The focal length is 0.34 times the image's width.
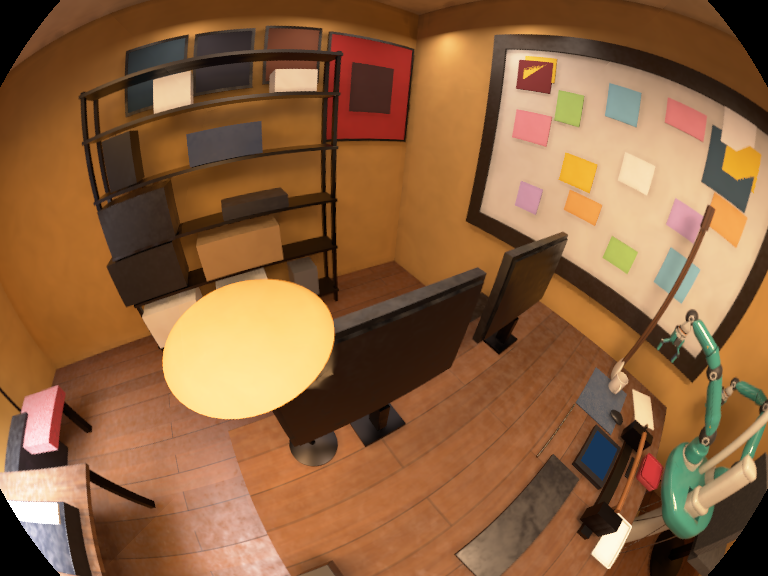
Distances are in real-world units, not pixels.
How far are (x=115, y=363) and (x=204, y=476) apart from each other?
163.2cm

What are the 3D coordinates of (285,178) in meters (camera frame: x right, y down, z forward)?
(-0.860, -0.956, 2.033)

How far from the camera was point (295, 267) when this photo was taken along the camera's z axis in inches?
87.82

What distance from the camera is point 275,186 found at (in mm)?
2021

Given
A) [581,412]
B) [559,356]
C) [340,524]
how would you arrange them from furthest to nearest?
1. [559,356]
2. [581,412]
3. [340,524]

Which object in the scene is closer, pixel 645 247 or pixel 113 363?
pixel 645 247

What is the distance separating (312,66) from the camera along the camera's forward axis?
5.000 feet

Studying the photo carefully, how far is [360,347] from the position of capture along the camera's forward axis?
51.9cm

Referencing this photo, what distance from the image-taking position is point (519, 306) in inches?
42.79

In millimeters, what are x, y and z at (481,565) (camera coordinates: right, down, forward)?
(305, 868, 438)

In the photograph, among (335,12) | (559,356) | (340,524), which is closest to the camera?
(340,524)

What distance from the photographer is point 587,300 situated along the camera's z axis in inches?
55.62

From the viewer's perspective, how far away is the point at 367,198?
8.621 feet

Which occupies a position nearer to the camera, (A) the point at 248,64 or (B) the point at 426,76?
(A) the point at 248,64

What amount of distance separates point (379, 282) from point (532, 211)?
1.81m

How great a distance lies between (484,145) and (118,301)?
11.439ft

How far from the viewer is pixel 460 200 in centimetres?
216.4

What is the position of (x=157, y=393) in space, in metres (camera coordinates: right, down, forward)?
(-1.863, 0.868, 1.448)

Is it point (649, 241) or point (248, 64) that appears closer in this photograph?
point (649, 241)

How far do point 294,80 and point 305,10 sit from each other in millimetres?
859

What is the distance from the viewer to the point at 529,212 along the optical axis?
63.22 inches

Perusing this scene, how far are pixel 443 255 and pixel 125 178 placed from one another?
2.79 meters

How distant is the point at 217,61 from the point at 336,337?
6.265 ft
